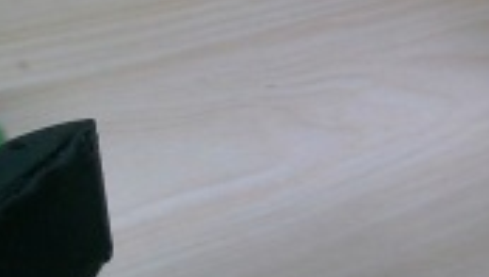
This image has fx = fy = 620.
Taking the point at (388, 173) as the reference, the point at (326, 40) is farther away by 3.2cm.
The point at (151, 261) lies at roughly 20.6cm from the camera.
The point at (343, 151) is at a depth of 21.7cm.
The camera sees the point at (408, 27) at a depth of 24.1cm.
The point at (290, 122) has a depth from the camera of 22.6cm.
